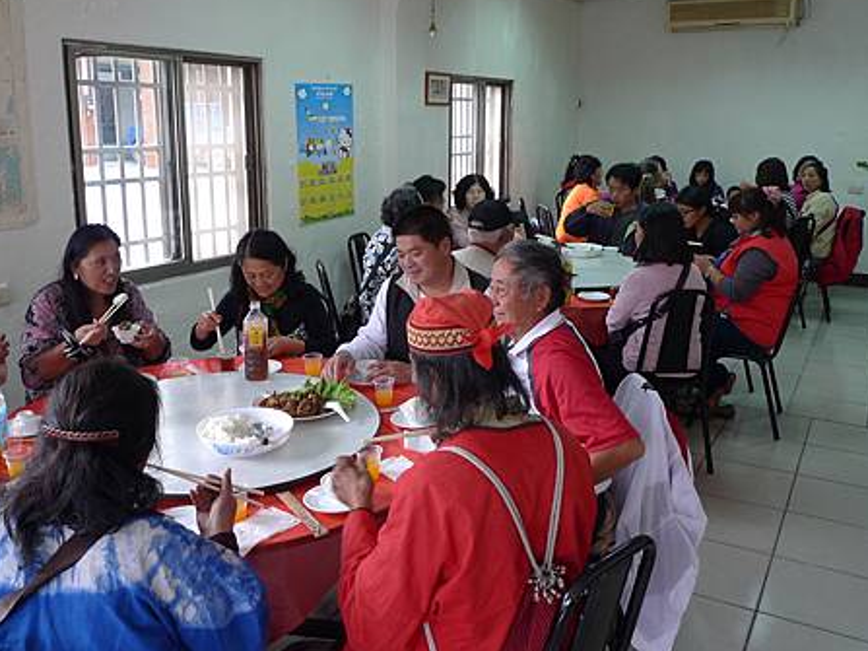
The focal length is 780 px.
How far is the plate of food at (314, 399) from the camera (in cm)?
217.6
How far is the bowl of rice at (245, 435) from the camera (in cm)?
193.4
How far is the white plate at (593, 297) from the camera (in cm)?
378.5
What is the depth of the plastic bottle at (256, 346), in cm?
243.6
